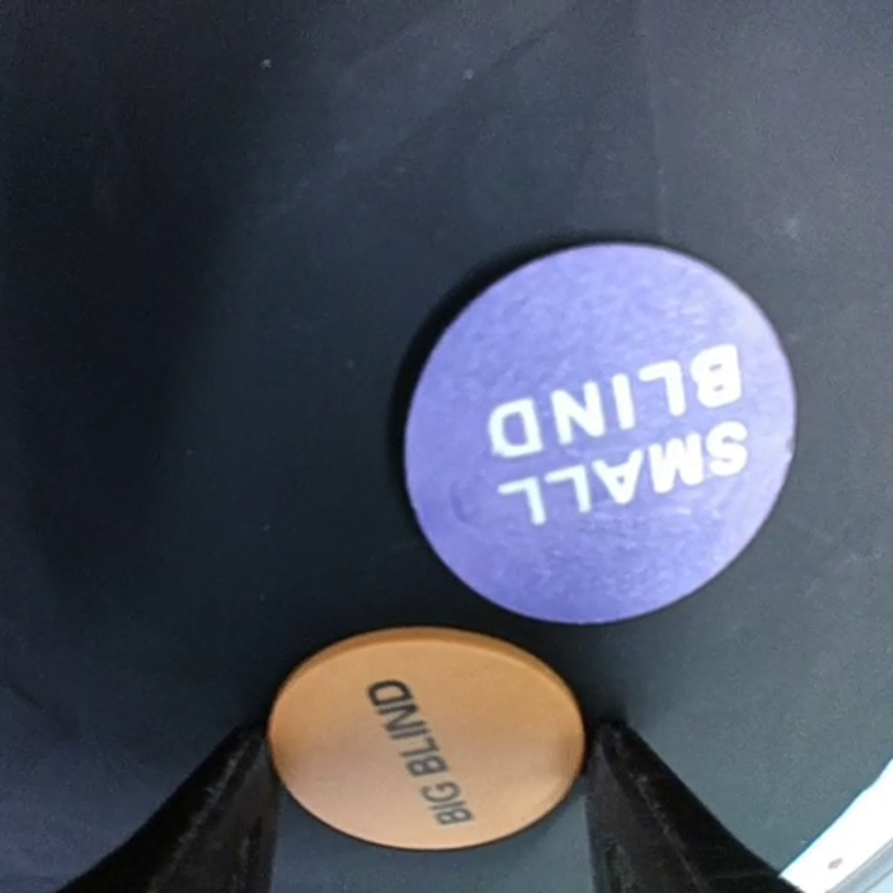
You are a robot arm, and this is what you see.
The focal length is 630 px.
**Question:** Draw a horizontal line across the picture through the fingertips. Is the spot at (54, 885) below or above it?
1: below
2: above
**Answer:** 1

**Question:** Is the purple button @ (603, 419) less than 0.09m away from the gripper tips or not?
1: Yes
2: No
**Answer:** 1

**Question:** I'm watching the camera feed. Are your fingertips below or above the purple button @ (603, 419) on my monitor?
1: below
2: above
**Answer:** 1

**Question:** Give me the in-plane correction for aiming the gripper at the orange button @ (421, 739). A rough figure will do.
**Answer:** Left by 0.00m; up by 0.01m.

